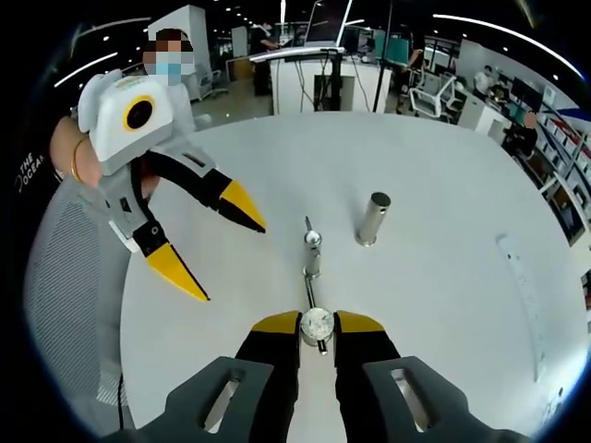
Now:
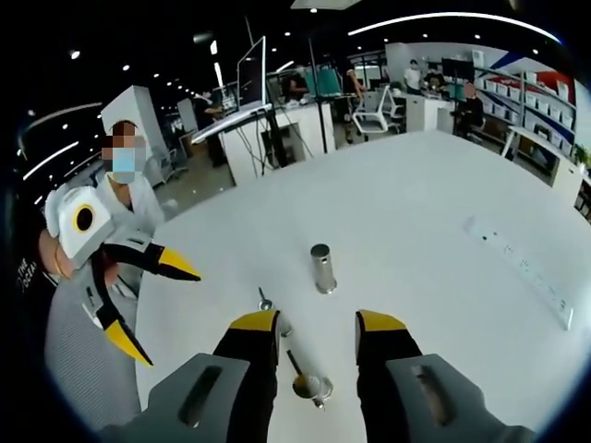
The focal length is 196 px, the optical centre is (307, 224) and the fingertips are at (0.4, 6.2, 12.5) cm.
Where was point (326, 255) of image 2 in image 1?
[386, 205]
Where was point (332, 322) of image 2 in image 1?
[363, 277]
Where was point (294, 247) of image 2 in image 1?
[340, 189]
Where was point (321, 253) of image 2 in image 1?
[382, 202]
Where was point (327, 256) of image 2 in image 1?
[387, 207]
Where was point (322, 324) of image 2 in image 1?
[353, 275]
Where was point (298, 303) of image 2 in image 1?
[334, 245]
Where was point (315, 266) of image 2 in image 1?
[368, 213]
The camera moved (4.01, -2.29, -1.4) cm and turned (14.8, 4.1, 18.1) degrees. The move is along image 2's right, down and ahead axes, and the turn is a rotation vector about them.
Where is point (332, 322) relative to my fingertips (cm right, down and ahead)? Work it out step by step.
In image 1: (363, 277)
Lens distortion: small
Corrected for the turn = (363, 277) rotated by (-14.8, -4.1, -18.1) degrees = (376, 314)
Shift in x = 376 − 332 = 44 px
Pixels from centre = 376 − 307 = 69 px
Depth = (focal length × move right − pixels from centre × move ahead) ÷ shift = (196 × 4.01 − 69 × (-1.4)) ÷ 44 = (785.96 − (-96.6)) ÷ 44 = 882.56 ÷ 44 = 20.1 cm
Right of the camera ≈ 2.9 cm
Down from the camera ≈ 11.0 cm
From the fingertips = (right, down, depth) − fingertips = (2.9, 11.0, 20.1) − (0.4, 6.2, 12.5) = (2.5, 4.8, 7.6) cm
Would the fingertips close on that exact spot? no
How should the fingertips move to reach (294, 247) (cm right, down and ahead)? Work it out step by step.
In image 1: (340, 189)
Lens distortion: small
Corrected for the turn = (340, 189) rotated by (-14.8, -4.1, -18.1) degrees = (321, 233)
Shift in x = 321 − 294 = 27 px
Pixels from centre = 321 − 307 = 14 px
Depth = (focal length × move right − pixels from centre × move ahead) ÷ shift = (196 × 4.01 − 14 × (-1.4)) ÷ 27 = (785.96 − (-19.6)) ÷ 27 = 805.56 ÷ 27 = 29.8 cm
Right of the camera = (x − centre x) × depth ÷ focal length = (294 − 307) × 29.8 ÷ 196 = -2.0 cm
Down from the camera = (y − centre y) × depth ÷ focal length = (247 − 224) × 29.8 ÷ 196 = 3.5 cm
From the fingertips = (right, down, depth) − fingertips = (-2.0, 3.5, 29.8) − (0.4, 6.2, 12.5) = (-2.4, -2.7, 17.3) cm
Would the fingertips close on that exact spot? no
